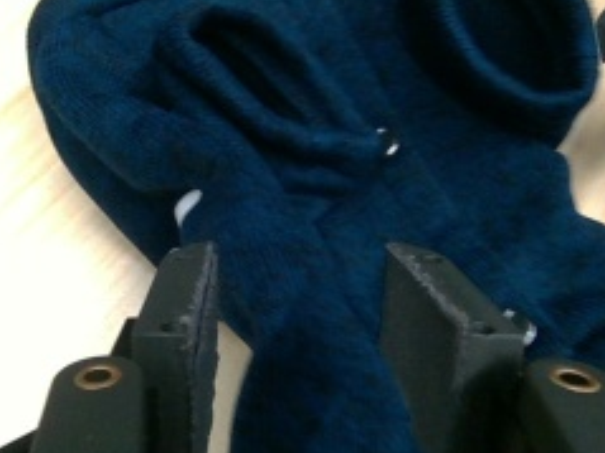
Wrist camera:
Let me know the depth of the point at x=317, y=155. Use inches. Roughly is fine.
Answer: 7 in.
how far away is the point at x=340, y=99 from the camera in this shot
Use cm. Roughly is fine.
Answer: 19 cm.
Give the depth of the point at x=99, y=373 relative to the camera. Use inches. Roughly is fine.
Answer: 3 in.
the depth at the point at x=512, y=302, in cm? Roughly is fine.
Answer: 18 cm.
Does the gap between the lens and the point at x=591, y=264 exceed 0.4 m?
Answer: No.
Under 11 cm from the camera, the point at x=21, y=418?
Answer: No.
